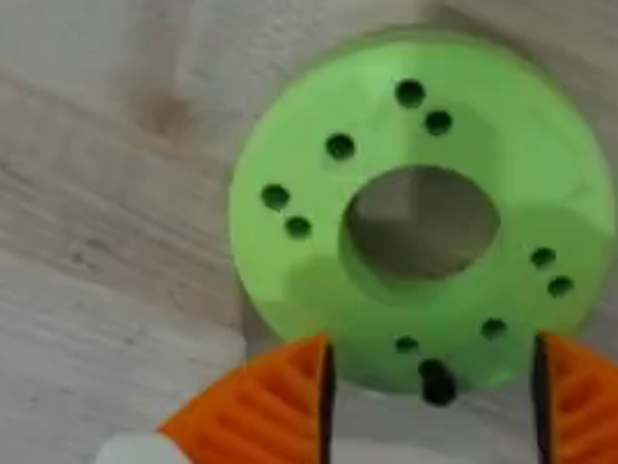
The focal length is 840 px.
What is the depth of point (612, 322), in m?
0.222
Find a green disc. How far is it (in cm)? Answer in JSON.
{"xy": [421, 97], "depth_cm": 17.7}
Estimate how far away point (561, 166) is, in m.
0.181
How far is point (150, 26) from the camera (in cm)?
18.8
